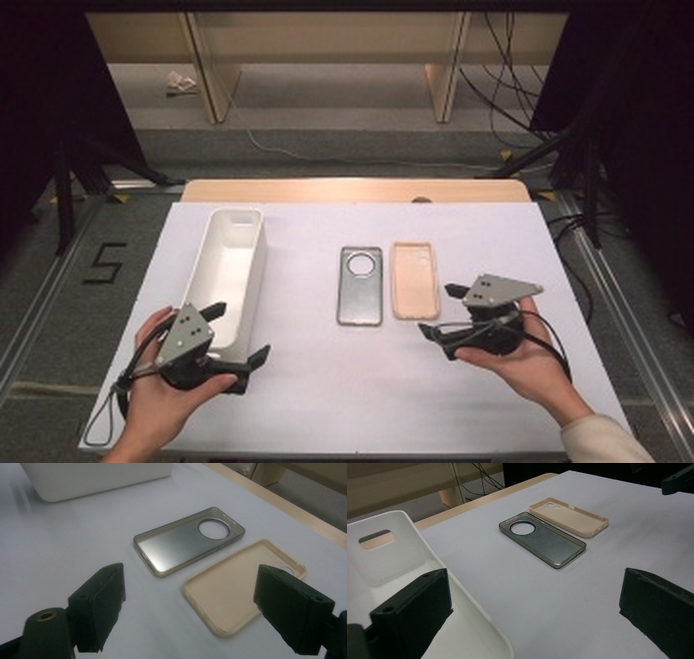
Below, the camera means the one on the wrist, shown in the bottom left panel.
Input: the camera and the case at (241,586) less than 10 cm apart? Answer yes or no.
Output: No.
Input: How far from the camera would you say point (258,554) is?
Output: 0.270 m.
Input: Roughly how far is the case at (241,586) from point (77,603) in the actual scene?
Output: 0.209 m.
